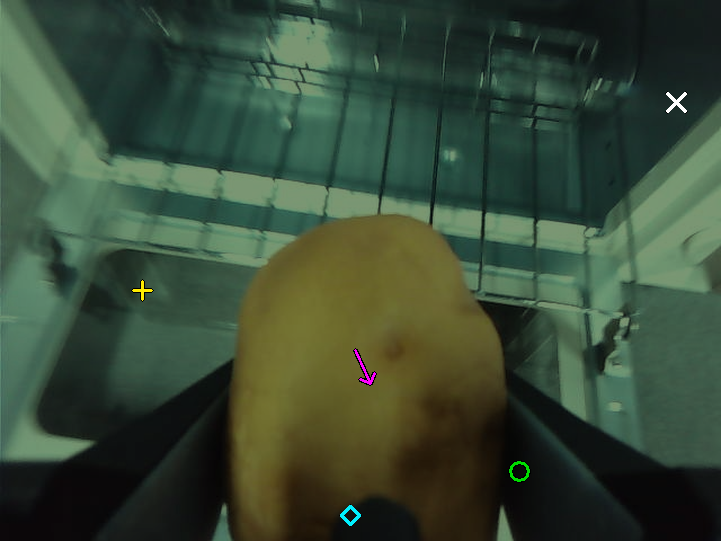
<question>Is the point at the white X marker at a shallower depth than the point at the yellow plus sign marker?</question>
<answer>yes</answer>
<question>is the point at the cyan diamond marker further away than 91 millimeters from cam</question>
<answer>no</answer>
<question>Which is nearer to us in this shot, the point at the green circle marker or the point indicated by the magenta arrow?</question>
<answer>the point indicated by the magenta arrow</answer>
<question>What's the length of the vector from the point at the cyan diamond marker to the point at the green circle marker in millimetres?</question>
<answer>approximately 47 millimeters</answer>
